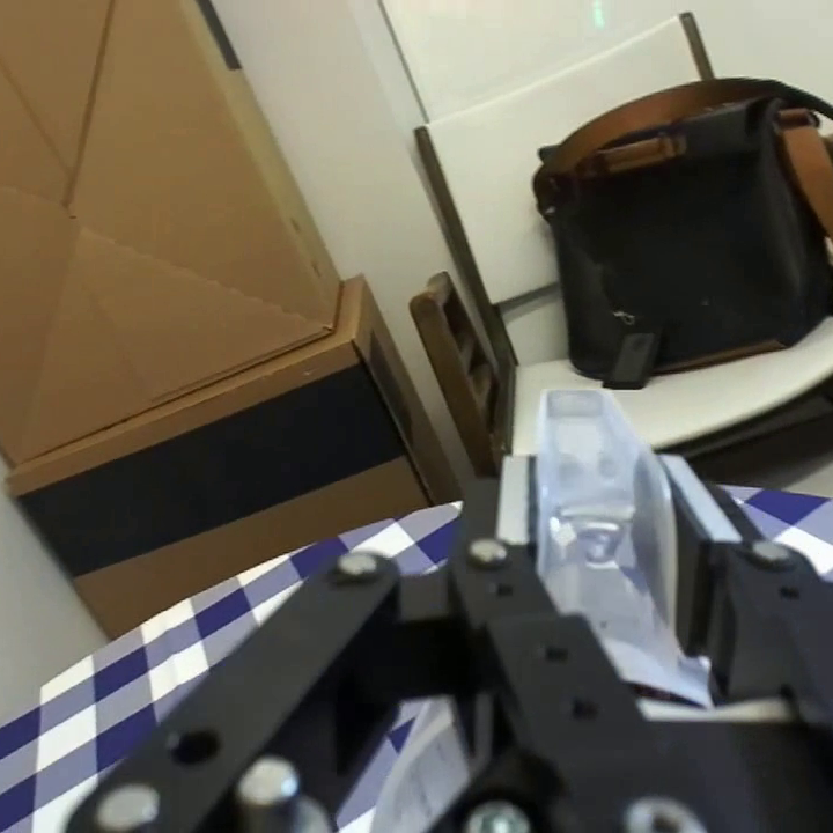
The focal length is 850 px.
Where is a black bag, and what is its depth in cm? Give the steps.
Position in the image: (693, 200)
Edge pixels: (743, 79), (785, 346)
Apparent size = √((785 - 743)² + (346 - 79)²) = 270 px
Actual size ≈ 34.1 cm
Distance = focal length · actual size / apparent size = 850 · 34.1 / 270 = 107.4 cm
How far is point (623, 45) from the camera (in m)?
1.258
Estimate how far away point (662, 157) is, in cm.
108.6
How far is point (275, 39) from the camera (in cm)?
117.4
